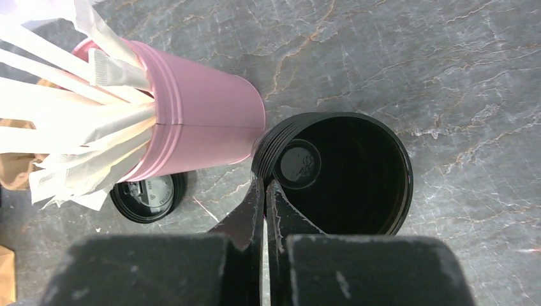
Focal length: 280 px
Operator: Estimate how far from the lens the spot at pixel (148, 48) is. I need it in inches.
Robot: roughly 7.4 inches
Operator: How far away from the viewer does the spot at pixel (274, 238) sit (inches)?
Robot: roughly 2.9 inches
Operator: Of the two, the spot at pixel (156, 158) and the spot at pixel (494, 286), which one is farther back?
Robot: the spot at pixel (494, 286)
Operator: The spot at pixel (340, 48) or the spot at pixel (356, 118), which one's closer?
Robot: the spot at pixel (356, 118)
